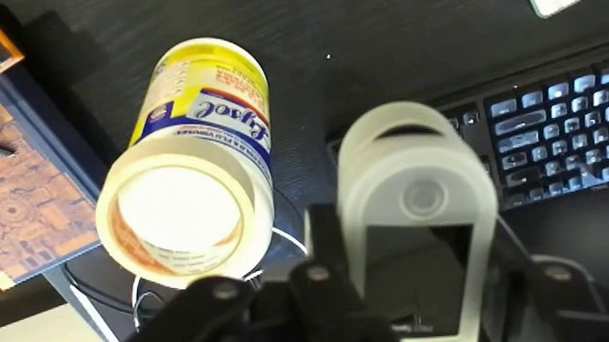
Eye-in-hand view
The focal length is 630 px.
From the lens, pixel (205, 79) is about 473 mm away.
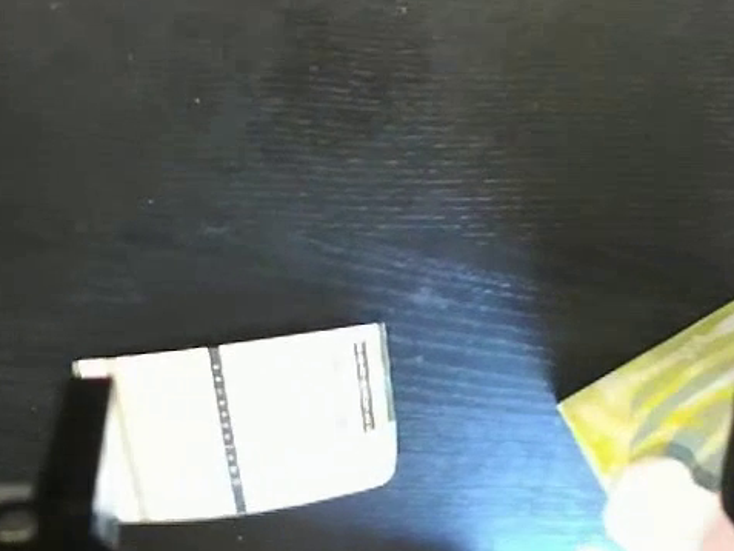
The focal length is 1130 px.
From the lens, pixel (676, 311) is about 574 mm away.
